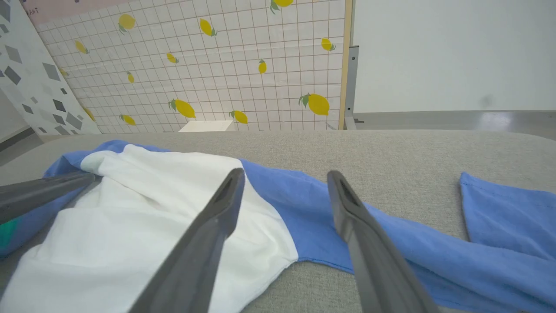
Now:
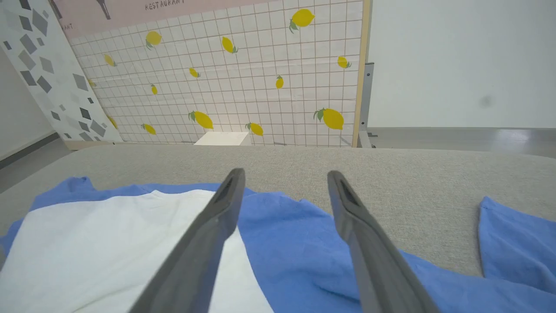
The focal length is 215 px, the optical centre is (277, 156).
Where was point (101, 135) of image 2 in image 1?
[78, 128]
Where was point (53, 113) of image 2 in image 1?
[24, 106]
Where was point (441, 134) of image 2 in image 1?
[425, 118]
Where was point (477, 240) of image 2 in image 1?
[460, 217]
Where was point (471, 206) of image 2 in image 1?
[454, 182]
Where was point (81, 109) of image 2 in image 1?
[55, 101]
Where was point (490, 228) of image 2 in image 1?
[473, 204]
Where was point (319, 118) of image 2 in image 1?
[305, 104]
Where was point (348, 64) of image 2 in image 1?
[332, 47]
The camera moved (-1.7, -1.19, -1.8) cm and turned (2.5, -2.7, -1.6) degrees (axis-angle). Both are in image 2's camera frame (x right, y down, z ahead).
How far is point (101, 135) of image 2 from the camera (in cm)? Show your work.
Same point in image 1: (78, 128)
Lens distortion: too large to triangulate
Estimated depth ≈ 125.9 cm
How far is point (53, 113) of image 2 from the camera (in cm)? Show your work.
Same point in image 1: (24, 106)
Lens distortion: too large to triangulate
Estimated depth ≈ 123.7 cm
